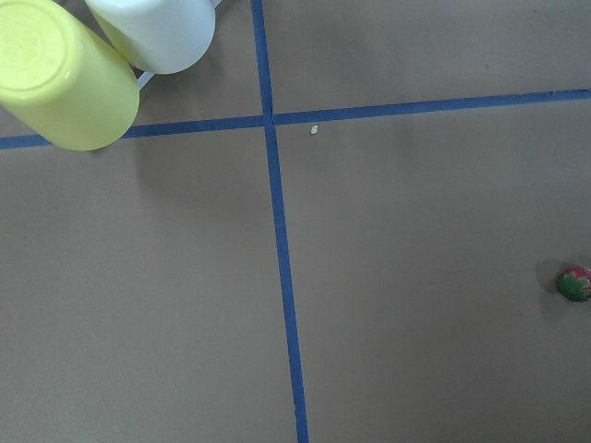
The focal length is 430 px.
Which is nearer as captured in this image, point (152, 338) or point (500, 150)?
point (152, 338)

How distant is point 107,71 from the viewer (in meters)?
0.243

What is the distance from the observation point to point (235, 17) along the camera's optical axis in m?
0.374

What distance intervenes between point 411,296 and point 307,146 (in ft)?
0.536

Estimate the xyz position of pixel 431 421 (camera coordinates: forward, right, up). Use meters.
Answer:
(0.387, 0.122, -0.178)

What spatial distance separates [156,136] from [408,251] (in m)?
0.243

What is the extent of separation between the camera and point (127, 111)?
0.906 feet

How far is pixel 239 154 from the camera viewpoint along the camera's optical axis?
0.373 metres

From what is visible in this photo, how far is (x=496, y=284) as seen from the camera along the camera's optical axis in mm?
393

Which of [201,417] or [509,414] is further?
[509,414]

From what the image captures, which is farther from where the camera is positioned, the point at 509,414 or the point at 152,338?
the point at 509,414

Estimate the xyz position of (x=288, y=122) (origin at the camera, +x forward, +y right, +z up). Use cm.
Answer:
(37.7, -0.6, 8.9)

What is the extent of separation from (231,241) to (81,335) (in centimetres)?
14.7

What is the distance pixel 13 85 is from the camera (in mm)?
205

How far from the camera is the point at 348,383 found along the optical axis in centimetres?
38.0

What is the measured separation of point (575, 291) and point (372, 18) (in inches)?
11.78

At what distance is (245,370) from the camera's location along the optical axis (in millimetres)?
372

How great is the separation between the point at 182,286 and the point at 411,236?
0.676 feet

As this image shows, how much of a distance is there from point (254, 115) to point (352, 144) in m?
0.090

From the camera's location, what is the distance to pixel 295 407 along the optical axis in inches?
14.82

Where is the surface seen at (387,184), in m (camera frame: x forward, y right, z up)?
(0.385, 0.082, 0.036)
